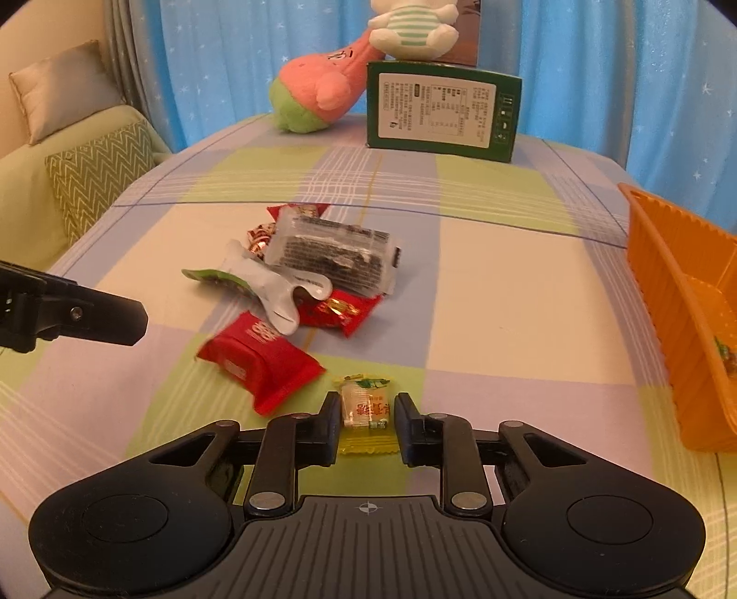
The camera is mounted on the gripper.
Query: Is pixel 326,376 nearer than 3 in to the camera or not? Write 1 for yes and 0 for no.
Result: 0
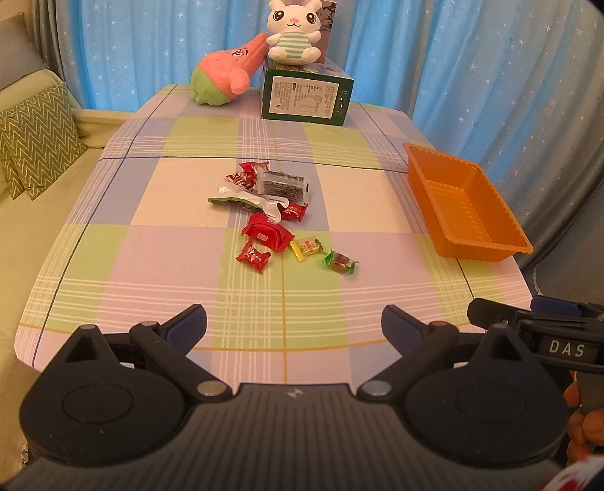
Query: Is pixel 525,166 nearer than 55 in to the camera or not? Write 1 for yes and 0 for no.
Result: 1
